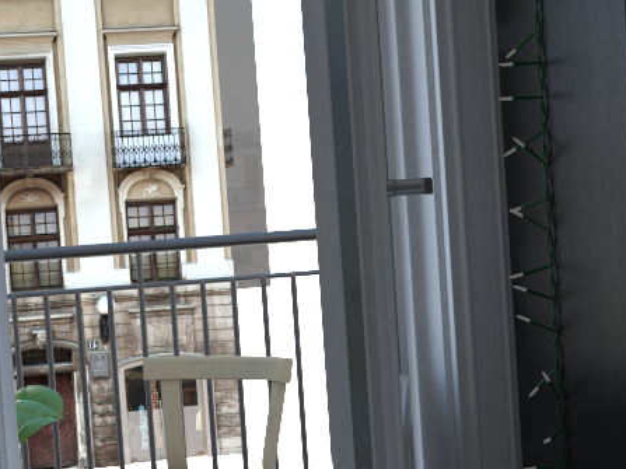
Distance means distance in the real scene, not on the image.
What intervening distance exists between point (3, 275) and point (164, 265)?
74.4ft

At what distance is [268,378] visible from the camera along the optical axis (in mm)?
2917

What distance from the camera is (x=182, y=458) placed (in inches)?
118

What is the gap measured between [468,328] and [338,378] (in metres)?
0.47

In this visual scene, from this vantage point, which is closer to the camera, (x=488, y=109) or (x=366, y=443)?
(x=366, y=443)

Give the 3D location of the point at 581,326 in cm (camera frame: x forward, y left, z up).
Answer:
(153, -32, -11)

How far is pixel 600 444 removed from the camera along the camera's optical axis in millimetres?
1506

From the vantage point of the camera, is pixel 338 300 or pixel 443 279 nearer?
pixel 338 300

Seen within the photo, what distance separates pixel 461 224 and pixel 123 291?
22425 mm

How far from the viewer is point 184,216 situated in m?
24.3

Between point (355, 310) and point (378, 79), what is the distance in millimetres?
234

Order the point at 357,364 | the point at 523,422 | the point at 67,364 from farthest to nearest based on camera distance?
the point at 67,364 → the point at 523,422 → the point at 357,364

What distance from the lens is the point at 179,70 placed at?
79.4 ft

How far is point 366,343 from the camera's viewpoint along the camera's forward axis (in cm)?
127

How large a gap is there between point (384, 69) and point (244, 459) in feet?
7.70

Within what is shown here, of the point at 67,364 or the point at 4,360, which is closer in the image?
the point at 4,360

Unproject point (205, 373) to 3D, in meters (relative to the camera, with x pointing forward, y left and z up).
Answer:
(3.04, 0.26, -0.34)

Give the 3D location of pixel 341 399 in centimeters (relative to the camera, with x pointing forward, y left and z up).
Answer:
(130, -3, -17)

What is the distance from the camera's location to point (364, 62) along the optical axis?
127 centimetres

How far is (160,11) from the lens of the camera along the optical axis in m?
24.2

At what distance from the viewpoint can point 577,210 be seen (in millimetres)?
1525

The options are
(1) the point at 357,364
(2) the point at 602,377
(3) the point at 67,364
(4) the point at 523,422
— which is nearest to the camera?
(1) the point at 357,364

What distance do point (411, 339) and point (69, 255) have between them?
2.10 metres
